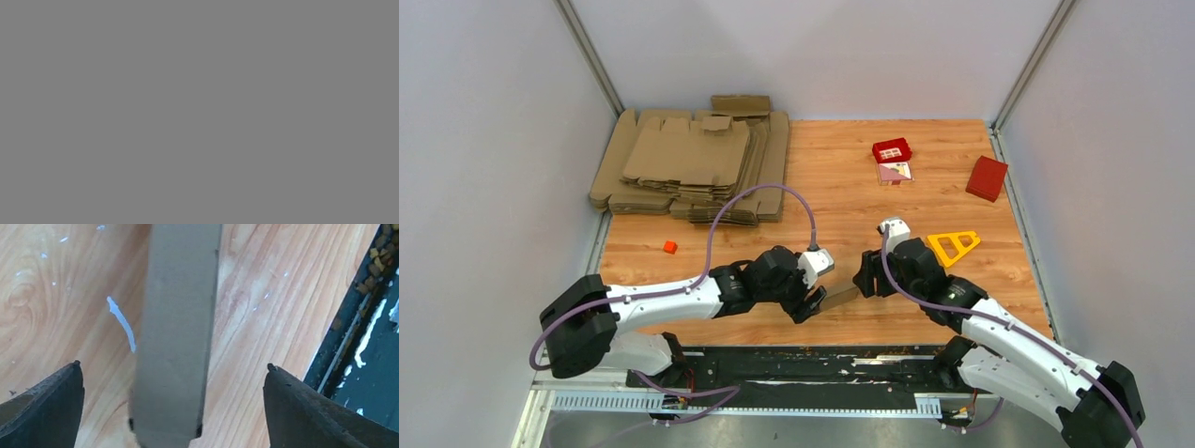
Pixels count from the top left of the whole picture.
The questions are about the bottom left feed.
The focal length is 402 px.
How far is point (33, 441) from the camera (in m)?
0.094
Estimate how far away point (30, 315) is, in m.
0.217
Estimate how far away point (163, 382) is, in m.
0.142
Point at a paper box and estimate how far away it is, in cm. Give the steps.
Pixel: (178, 286)
Endpoints: (147, 276), (217, 285)
Apparent span = √((217 - 147)² + (285 - 276)²) = 71 px
Real span ≈ 2.5 cm
Distance = focal length × real span / apparent span = 402 × 2.5 / 71 = 14.2 cm
